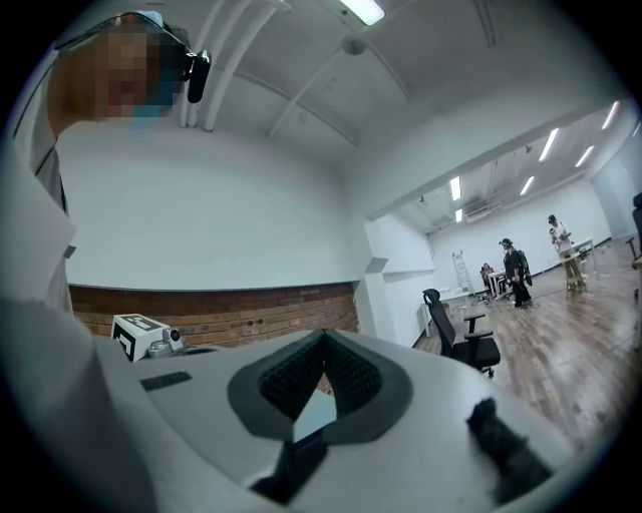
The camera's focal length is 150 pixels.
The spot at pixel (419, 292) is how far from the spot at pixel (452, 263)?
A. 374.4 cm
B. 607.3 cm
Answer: A. 374.4 cm
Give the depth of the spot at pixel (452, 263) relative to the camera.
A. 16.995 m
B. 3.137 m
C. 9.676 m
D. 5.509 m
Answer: D. 5.509 m
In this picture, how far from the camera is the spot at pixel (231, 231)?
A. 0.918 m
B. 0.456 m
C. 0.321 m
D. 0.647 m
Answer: A. 0.918 m
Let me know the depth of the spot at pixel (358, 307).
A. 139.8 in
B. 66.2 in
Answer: B. 66.2 in
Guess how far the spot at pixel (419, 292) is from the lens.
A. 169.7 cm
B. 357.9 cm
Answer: B. 357.9 cm
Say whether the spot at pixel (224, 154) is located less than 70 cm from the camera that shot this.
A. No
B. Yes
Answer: A. No
